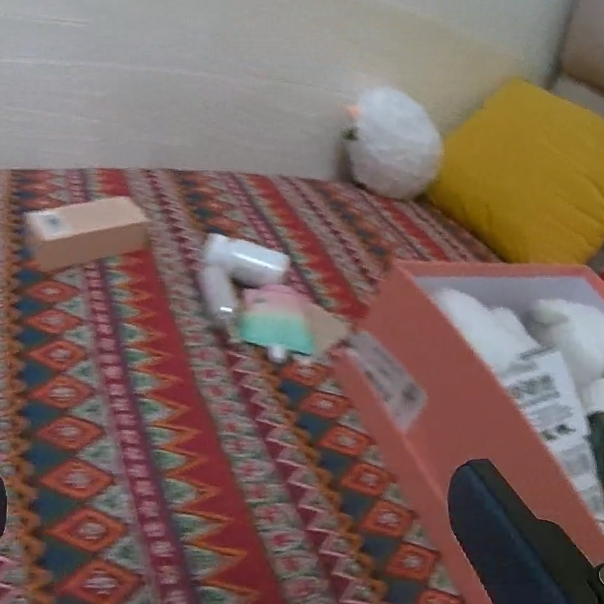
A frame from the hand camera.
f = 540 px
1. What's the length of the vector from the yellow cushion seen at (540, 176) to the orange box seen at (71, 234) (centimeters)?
~71.3 centimeters
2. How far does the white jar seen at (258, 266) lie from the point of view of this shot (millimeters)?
509 millimeters, roughly.
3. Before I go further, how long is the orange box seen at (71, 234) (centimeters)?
Roughly 11.7 centimeters.
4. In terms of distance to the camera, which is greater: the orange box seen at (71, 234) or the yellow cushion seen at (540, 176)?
Looks like the yellow cushion.
